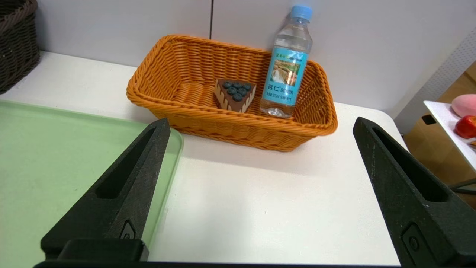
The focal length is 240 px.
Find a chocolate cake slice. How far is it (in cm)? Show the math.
Position in the image: (235, 91)
Endpoints: (214, 91), (252, 99)
Span in the image = sqrt((252 - 214)^2 + (99 - 91)^2) = 39 px
Actual span: about 6.7 cm
Distance = focal length * actual span / span in the image = 240 * 6.7 / 39 = 41.2 cm
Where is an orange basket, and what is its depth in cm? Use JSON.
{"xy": [171, 86], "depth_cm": 43.0}
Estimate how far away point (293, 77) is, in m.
0.376
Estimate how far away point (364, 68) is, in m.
0.455
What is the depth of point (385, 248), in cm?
31.0
